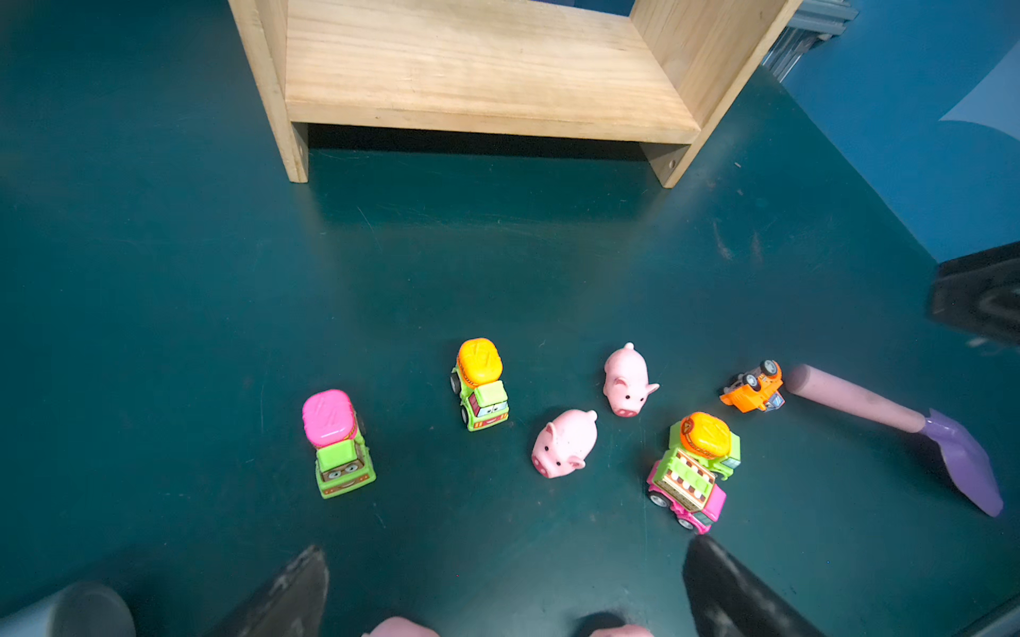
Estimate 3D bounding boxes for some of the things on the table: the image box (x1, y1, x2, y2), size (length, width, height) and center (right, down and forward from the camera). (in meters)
1. green toy truck: [302, 390, 376, 498]; [0.050, 0.028, 0.033]; [-0.099, 0.069, 0.199] m
2. green toy truck: [450, 338, 509, 431]; [0.048, 0.029, 0.034]; [-0.021, 0.044, 0.236] m
3. pink toy pig: [532, 409, 597, 478]; [0.041, 0.036, 0.026]; [0.036, 0.080, 0.234] m
4. pink toy pig: [604, 342, 660, 417]; [0.042, 0.031, 0.027]; [0.086, 0.048, 0.269] m

